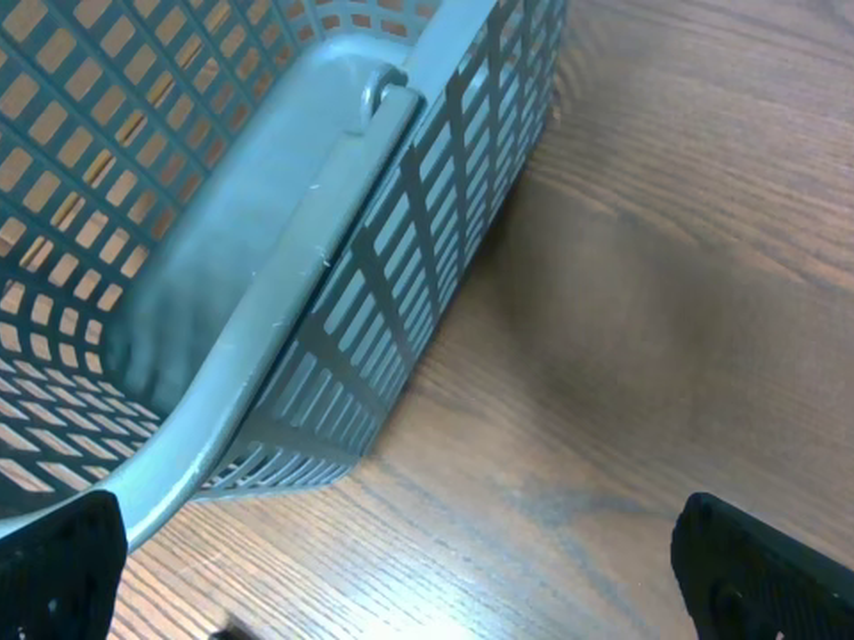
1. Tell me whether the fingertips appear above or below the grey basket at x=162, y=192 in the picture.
below
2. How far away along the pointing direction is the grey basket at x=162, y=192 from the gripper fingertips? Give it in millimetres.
369 millimeters
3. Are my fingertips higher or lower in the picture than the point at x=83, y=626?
higher
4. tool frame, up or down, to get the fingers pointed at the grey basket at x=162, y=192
down
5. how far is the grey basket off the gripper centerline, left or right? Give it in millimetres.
178 millimeters left
